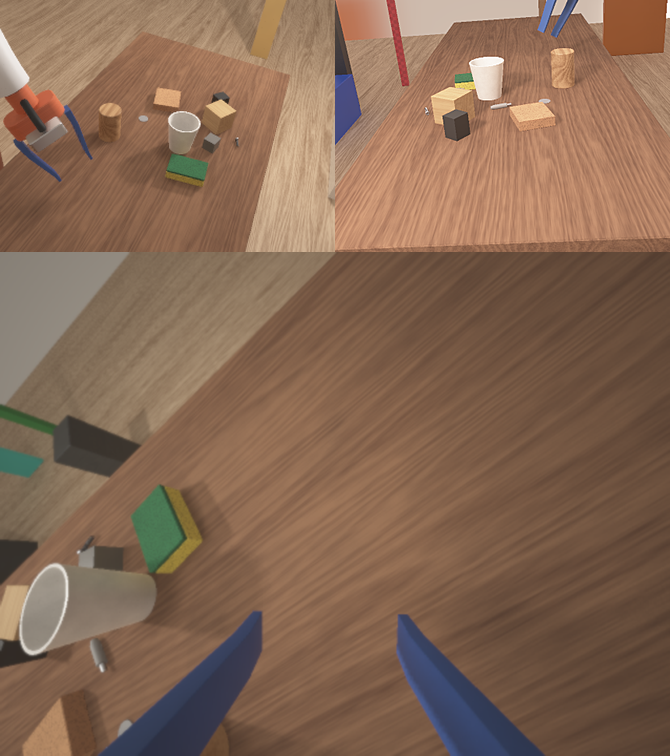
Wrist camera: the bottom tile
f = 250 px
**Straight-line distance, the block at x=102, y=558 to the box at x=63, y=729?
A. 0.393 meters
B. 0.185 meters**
B

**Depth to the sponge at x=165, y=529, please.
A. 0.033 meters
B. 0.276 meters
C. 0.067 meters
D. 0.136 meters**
B

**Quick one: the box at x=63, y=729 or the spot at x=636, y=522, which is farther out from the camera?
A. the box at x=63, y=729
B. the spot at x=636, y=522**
A

